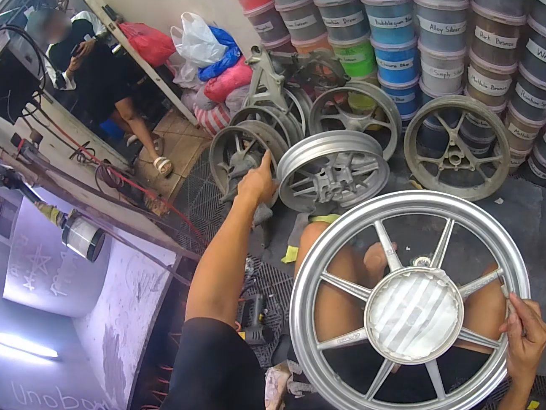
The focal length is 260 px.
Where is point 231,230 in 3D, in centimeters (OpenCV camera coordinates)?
(-6.9, 4.0, 42.0)

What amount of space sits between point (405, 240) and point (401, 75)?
59.7 cm

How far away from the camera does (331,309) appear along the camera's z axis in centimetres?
42.3

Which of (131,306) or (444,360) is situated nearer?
(444,360)

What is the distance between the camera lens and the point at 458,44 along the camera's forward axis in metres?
0.49

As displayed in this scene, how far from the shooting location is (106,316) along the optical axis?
967 millimetres

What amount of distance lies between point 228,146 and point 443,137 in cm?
89.6

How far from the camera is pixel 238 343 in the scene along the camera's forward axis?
291 mm

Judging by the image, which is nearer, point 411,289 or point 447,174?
point 411,289

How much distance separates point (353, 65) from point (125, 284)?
127.6 cm

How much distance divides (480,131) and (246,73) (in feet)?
3.64

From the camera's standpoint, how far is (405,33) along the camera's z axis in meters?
0.58

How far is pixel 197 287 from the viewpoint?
335 millimetres

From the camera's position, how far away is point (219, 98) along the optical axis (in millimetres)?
1343

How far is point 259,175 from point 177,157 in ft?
4.52

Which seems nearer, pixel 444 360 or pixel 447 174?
pixel 444 360

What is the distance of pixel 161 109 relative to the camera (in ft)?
7.02

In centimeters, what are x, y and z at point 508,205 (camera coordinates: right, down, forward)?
(86.3, 0.0, 66.5)

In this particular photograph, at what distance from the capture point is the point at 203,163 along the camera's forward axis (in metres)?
1.52

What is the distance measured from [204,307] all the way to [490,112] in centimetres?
87.5

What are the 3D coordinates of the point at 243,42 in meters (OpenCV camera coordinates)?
(-0.165, -0.724, 1.002)
